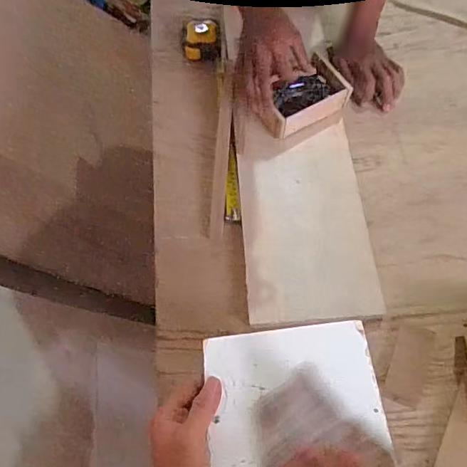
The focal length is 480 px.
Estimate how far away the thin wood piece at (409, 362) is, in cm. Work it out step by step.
Edges: (419, 327), (400, 403)
Physical size ≈ 10.7 cm
Size in the image = √((419 − 400)² + (403 − 327)²) = 78 px
Distance = focal length × physical size ÷ size in the image = 480 × 10.7 ÷ 78 = 65.8 cm
